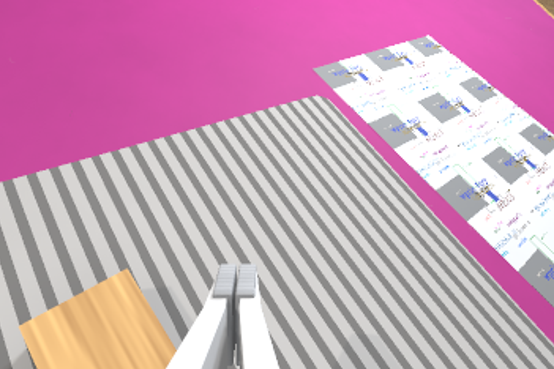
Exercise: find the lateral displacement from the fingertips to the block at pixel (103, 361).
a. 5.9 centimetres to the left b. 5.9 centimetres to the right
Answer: a. 5.9 centimetres to the left
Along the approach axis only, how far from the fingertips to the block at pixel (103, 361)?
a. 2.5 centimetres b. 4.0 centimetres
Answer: a. 2.5 centimetres
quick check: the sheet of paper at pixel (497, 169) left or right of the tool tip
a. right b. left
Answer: a. right
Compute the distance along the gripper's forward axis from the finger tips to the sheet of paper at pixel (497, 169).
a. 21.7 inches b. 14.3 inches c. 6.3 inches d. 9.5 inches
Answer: d. 9.5 inches
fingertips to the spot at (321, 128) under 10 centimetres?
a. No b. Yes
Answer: a. No
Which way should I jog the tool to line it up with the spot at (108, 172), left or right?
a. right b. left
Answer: b. left
